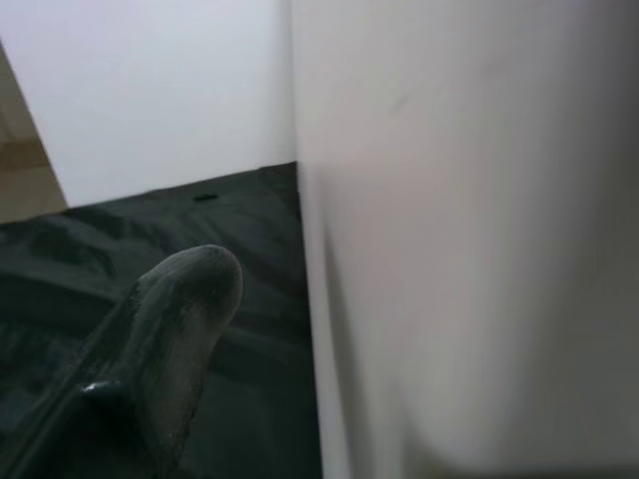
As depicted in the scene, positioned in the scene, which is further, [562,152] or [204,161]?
[204,161]

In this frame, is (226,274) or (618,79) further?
(226,274)

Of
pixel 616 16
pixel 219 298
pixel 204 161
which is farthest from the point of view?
pixel 204 161

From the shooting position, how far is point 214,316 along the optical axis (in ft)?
0.258

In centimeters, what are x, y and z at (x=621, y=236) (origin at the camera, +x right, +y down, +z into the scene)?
(3.9, -0.1, 5.2)

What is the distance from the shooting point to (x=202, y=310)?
7.5cm

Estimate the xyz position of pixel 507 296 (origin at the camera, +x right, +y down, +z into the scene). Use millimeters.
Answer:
(31, 10, 69)

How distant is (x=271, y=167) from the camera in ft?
1.997

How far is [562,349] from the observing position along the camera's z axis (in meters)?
0.061

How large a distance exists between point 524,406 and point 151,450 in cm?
5.9

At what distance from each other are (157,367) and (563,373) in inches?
2.41

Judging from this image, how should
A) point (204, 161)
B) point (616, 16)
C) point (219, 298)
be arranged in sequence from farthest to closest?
point (204, 161) → point (219, 298) → point (616, 16)

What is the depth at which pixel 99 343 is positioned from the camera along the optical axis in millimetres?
61

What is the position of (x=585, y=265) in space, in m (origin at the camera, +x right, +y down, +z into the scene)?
(0.037, 0.004, 0.056)

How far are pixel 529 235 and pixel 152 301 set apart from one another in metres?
0.062

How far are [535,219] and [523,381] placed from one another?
0.088 ft

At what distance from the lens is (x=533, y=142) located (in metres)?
0.061

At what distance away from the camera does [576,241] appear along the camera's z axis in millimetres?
57

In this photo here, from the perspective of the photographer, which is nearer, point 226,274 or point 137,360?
point 137,360

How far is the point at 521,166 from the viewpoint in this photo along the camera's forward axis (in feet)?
0.208

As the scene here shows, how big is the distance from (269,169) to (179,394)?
0.560 meters

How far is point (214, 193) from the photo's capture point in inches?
22.00
